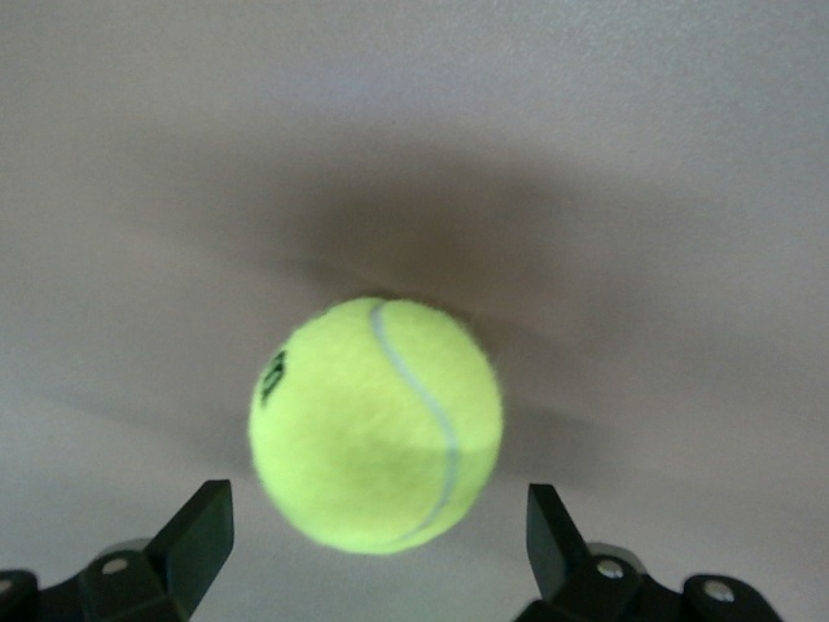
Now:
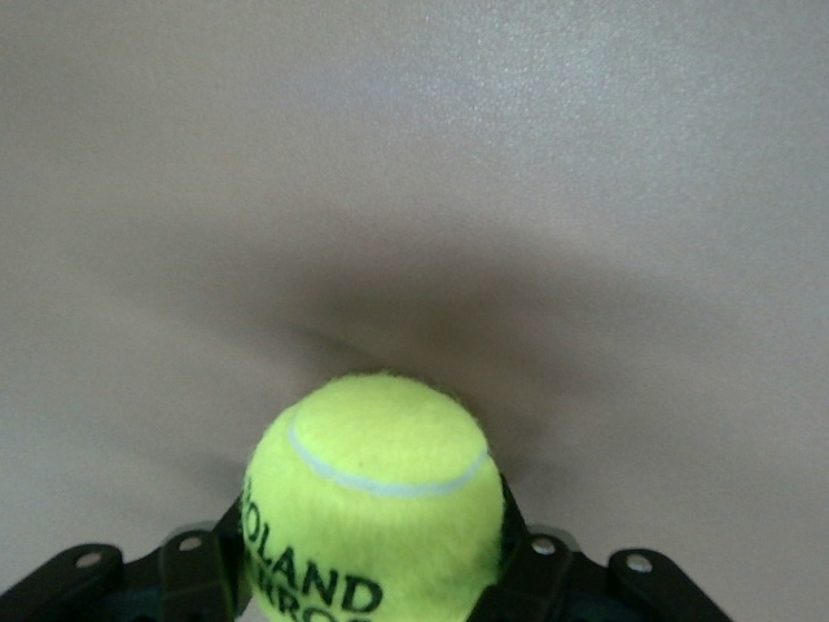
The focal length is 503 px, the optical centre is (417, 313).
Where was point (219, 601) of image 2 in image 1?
on the gripper
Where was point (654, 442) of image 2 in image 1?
[529, 196]
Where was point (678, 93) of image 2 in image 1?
out of view
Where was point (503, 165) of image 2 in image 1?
out of view
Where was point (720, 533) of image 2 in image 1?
[604, 289]
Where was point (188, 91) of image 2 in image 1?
out of view
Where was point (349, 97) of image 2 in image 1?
out of view
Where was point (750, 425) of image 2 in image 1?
[625, 166]
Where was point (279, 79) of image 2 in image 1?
out of view
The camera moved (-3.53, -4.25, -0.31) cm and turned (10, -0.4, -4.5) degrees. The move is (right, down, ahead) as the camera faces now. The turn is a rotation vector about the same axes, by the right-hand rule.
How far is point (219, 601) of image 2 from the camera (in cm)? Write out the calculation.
Match in image 1: it moves with the camera, so can't triangulate
Depth ≈ 8.8 cm
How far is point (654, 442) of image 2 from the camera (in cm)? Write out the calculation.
Match in image 1: (529, 196)
Lens distortion: small
Without the rotation = (529, 196) rotated by (-10, 0.4, 4.5) degrees = (535, 295)
Parallax in y = 295 - 442 = -147 px
Pixels from centre = 295 - 313 = -18 px
Depth = (focal length × move down - pixels from centre × move ahead) / parallax = (503 × (-4.25) - (-18) × (-0.31)) / (-147) = (-2137.75 - 5.58) / (-147) = -2143.33 / (-147) = 14.6 cm
